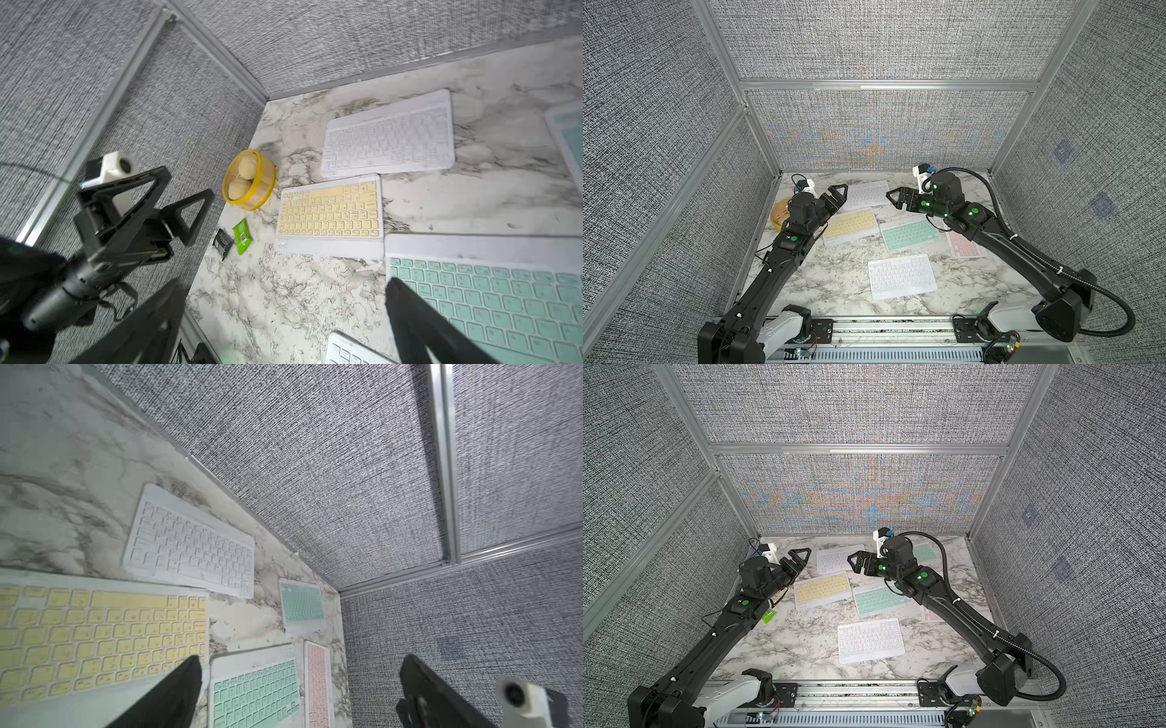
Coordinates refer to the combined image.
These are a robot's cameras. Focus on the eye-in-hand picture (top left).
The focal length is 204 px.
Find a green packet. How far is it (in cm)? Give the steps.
Location: (242, 236)
Edges: (238, 223), (246, 249)
Apparent size = √((246 - 238)² + (249 - 223)²) = 27 px
Real size ≈ 8.2 cm
Distance = focal length × real size / apparent size = 204 × 8.2 / 27 = 62.0 cm
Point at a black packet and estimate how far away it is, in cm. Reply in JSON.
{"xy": [223, 243], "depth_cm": 63.0}
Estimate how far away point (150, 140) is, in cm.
59.1
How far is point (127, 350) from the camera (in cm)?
6.5
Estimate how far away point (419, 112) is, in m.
0.412
